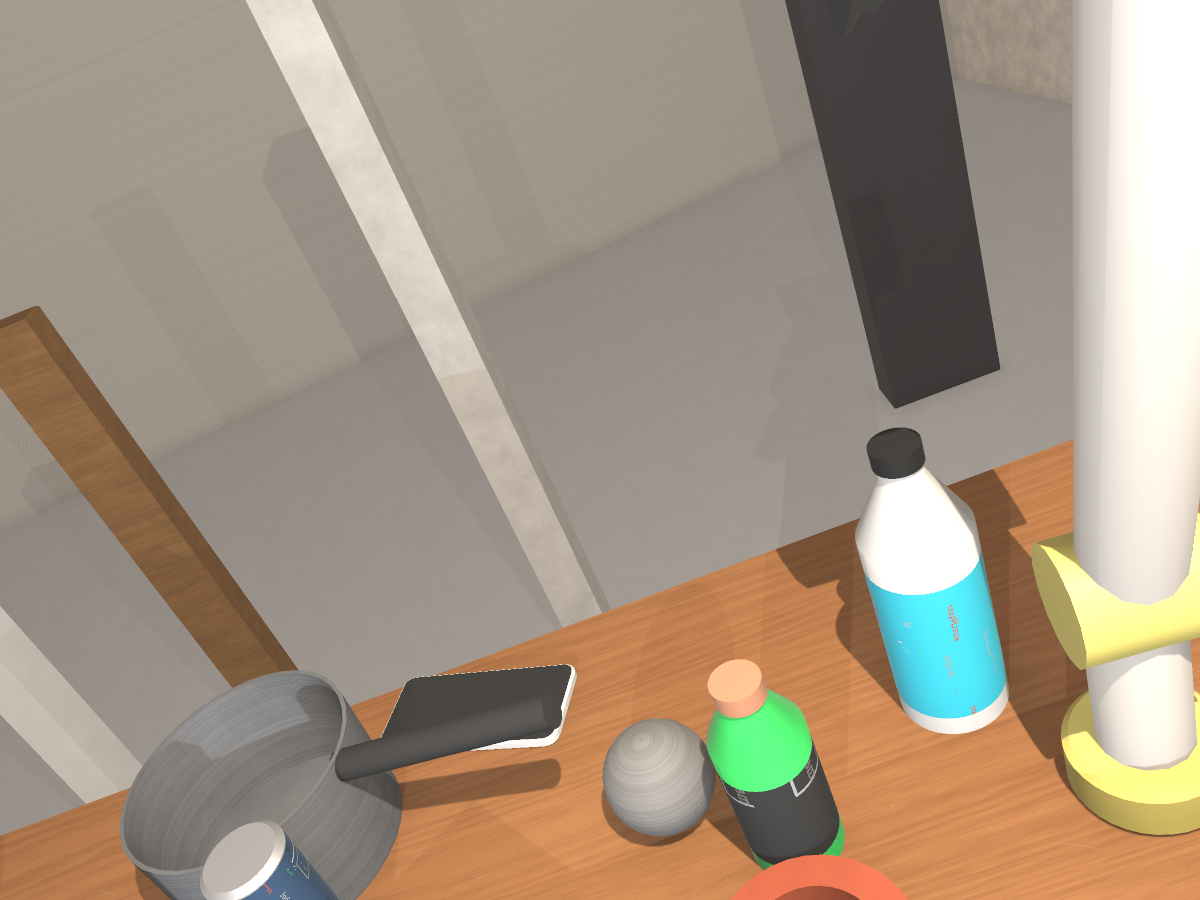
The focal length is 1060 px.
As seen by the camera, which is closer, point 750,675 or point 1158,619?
point 1158,619

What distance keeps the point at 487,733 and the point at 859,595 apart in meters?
0.307

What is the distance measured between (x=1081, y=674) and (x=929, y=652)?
4.68 inches

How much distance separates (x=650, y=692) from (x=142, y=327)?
3325mm

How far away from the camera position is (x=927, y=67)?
7.011 feet

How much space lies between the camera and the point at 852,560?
2.709 ft

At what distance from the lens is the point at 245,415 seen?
12.732 ft

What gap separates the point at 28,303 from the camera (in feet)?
11.453

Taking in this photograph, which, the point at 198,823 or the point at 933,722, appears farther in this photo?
the point at 198,823

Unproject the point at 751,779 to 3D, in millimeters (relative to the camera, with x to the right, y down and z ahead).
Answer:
(82, 179, 574)

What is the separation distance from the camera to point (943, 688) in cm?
64.5

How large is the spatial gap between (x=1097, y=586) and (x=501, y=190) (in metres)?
3.502

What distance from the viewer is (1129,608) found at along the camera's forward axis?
0.496 m

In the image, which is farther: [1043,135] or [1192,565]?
[1043,135]

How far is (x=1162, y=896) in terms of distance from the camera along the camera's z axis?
54.7 cm

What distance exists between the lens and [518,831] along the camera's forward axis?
72.4 cm

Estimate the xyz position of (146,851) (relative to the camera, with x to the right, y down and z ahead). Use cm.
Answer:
(-31.4, 27.8, 73.3)
